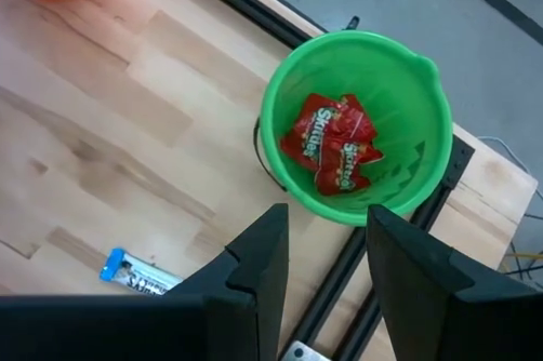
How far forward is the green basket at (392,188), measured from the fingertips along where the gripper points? 21 cm.
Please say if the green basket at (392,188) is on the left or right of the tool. Right.
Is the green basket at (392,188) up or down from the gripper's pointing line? Down.
